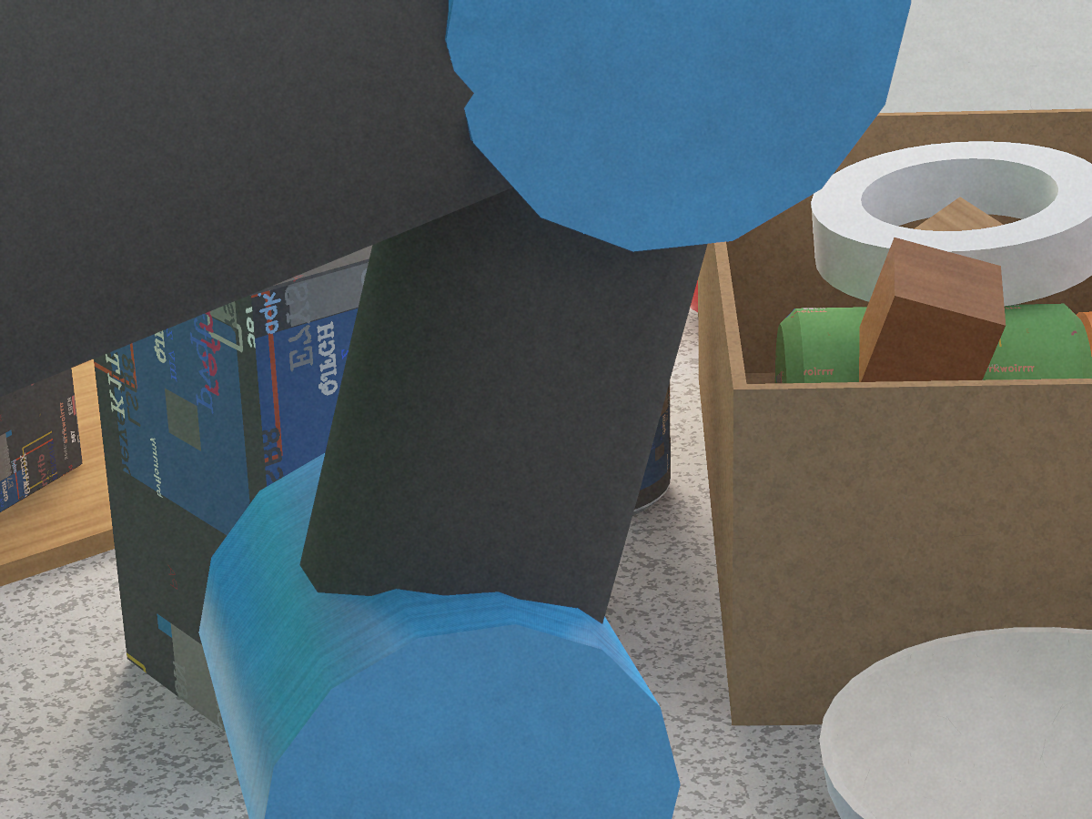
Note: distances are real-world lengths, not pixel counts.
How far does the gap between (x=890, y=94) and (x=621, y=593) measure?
3187mm

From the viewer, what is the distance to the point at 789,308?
40.44 inches

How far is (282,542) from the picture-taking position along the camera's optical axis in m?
0.595

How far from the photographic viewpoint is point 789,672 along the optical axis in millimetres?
762

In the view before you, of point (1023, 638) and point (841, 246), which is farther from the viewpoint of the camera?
point (841, 246)

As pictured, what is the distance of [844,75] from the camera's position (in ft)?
1.650

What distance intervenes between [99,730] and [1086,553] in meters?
0.327

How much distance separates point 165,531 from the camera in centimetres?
76.9

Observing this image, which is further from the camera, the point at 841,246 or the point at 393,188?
the point at 841,246

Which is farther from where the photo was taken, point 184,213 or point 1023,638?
point 1023,638

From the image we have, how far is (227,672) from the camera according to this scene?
1.948 feet

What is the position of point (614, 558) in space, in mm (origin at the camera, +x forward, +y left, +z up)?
(569, -17, -36)

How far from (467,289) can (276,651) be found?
0.340 feet

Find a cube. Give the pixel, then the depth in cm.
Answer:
(931, 317), 80.2 cm

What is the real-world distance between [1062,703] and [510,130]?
0.330 m

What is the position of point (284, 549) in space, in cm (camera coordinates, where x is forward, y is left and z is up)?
(59.2, 6.6, -3.5)

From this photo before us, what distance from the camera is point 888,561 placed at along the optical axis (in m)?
0.745

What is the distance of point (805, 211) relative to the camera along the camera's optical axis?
1.009 m
